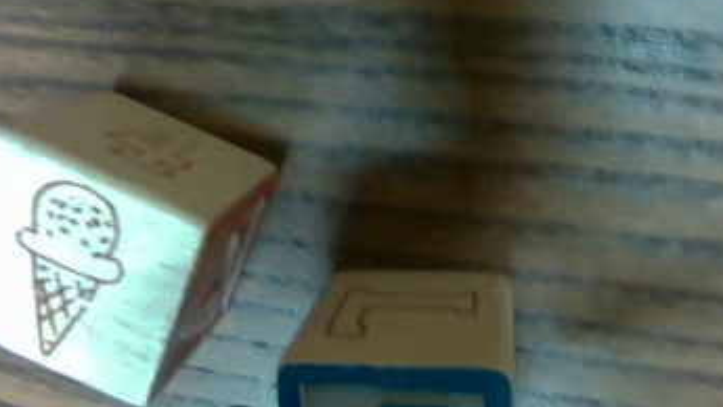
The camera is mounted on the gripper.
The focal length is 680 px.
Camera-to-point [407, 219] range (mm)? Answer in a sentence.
Its depth is about 108 millimeters.
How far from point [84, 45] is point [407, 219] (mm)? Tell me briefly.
Roughly 58 millimeters in a straight line.
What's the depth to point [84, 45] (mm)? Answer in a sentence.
Its depth is about 110 millimeters.
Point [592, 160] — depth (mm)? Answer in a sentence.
The camera is 100 millimeters from point [592, 160].
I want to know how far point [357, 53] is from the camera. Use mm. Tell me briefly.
Around 102 millimeters.
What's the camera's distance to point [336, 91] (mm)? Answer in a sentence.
Its depth is about 105 millimeters.
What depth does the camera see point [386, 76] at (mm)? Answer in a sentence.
It's about 103 millimeters away.
